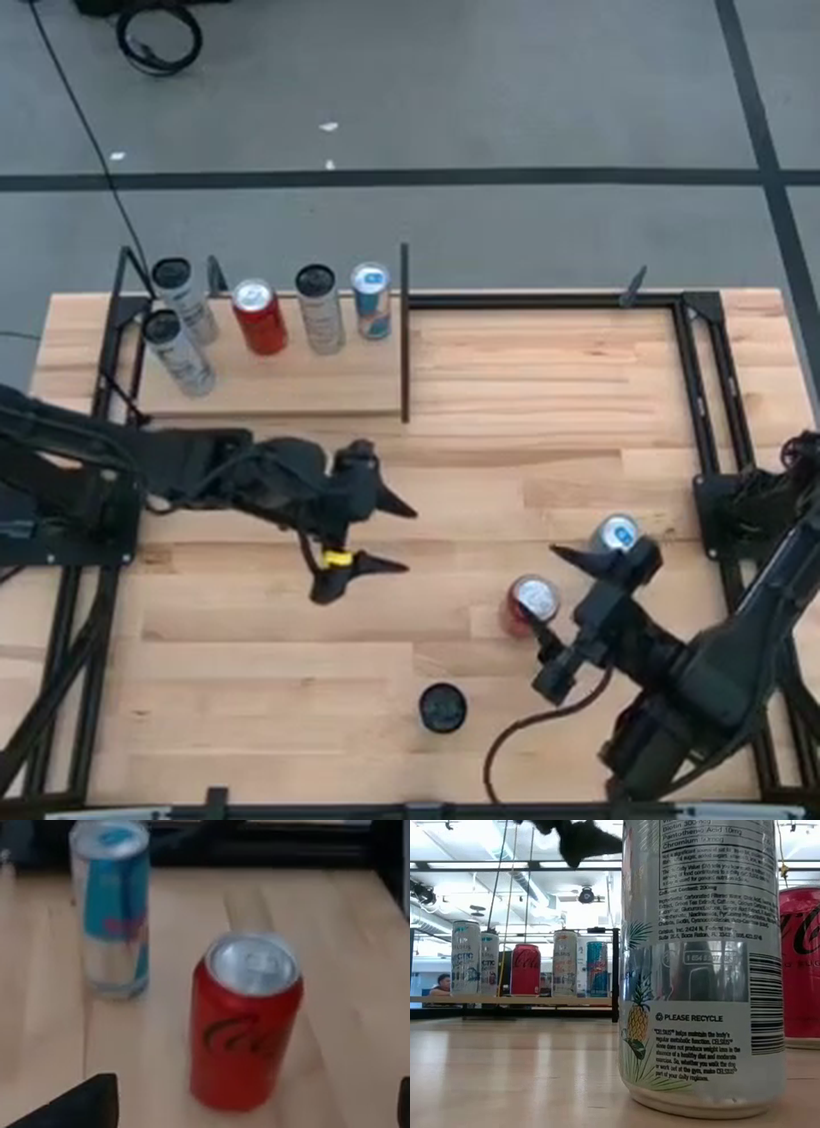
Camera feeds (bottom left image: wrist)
Ignore everything else; how wide is the red can at 246,1020 (m)? Number only. 0.059
Estimate the distance between the camera and the blue can at 109,904. (Unit: m) Number only. 0.347
For this image, determine the depth of the red can at 246,1020. (Unit: m) Number only. 0.279
